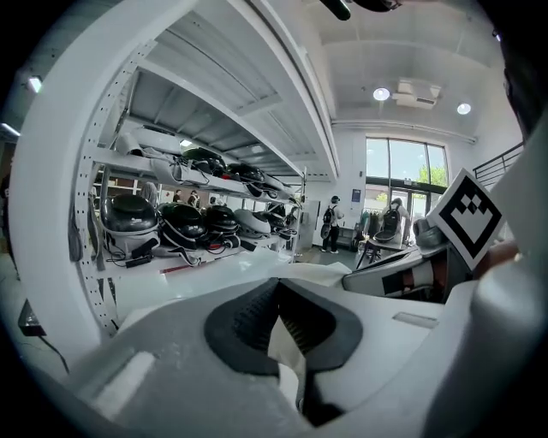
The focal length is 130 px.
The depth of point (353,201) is 12.9 feet.
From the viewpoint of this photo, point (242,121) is 2.3 feet away.
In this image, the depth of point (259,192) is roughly 2.8 feet.
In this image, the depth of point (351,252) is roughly 11.8 feet.
